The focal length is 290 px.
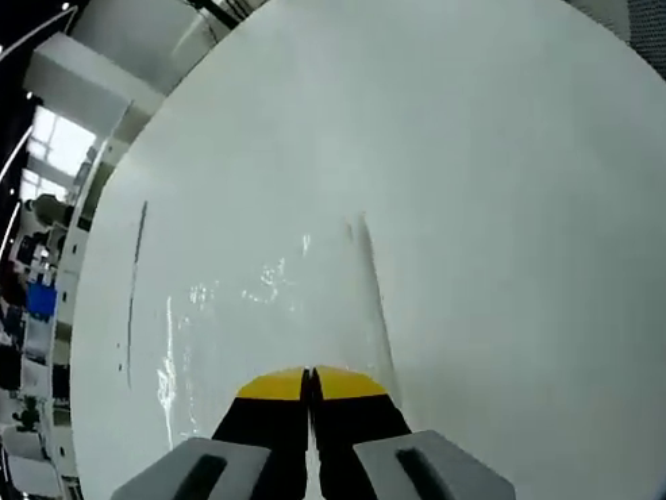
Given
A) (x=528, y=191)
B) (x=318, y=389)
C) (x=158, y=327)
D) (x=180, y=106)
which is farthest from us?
(x=180, y=106)

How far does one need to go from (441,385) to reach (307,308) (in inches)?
3.59

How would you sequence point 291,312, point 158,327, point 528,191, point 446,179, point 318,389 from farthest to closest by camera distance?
point 158,327 → point 291,312 → point 446,179 → point 528,191 → point 318,389

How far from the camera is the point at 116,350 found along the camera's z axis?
1.180 ft

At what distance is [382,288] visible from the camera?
0.148m

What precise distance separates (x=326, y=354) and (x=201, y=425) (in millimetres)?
145

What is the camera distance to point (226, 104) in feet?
1.191

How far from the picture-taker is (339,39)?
249 millimetres

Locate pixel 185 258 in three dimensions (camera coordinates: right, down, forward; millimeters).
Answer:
(-160, 11, 284)

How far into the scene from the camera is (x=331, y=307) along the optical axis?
6.40 inches

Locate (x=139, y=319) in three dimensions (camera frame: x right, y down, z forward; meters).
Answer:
(-0.263, 0.100, 0.322)

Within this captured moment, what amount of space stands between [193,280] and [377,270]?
0.193 meters

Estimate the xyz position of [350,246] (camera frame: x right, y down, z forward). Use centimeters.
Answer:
(1.0, -0.2, 16.8)

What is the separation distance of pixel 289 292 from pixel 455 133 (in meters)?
0.143

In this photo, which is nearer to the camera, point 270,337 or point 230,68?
point 270,337

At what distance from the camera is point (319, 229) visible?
18.6 centimetres

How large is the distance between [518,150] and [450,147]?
0.041 m

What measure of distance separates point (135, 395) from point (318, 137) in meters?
0.387

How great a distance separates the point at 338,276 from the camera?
0.546 ft

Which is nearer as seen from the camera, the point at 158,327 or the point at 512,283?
the point at 512,283

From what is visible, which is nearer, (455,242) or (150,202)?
(455,242)

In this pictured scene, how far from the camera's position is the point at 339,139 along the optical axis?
20.1 centimetres

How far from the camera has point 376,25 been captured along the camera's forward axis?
22.2 centimetres
